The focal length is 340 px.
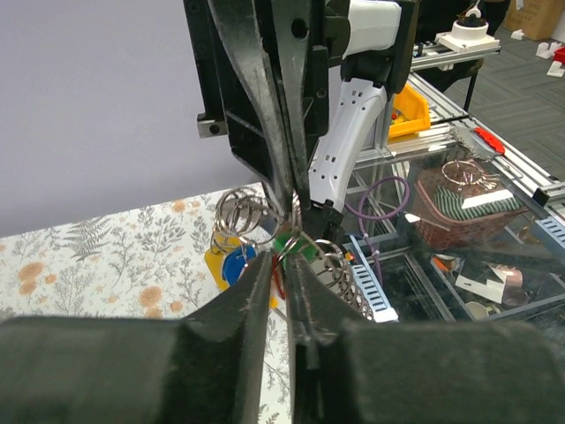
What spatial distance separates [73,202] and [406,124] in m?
0.811

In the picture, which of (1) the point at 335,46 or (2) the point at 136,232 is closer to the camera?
(1) the point at 335,46

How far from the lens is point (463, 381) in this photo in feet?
0.099

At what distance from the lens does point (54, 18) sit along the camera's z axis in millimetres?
539

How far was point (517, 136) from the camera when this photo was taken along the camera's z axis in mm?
2279

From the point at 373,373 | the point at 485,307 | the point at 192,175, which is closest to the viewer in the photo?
the point at 373,373

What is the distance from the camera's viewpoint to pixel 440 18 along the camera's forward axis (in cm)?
141.1

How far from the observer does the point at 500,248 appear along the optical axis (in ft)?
1.982

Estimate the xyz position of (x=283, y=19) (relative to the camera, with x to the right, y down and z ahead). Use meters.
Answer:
(0.000, -0.087, 0.151)

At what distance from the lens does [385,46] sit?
0.460 m

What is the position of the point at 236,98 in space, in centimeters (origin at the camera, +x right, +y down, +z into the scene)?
(-2.6, -6.3, 18.4)

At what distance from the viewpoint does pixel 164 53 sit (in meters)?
0.613

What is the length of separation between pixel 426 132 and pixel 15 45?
87.6 centimetres

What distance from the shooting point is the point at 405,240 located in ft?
2.080

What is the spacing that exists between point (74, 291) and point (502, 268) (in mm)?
748

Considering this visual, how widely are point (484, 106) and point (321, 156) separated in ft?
8.685

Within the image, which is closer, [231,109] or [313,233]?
[231,109]
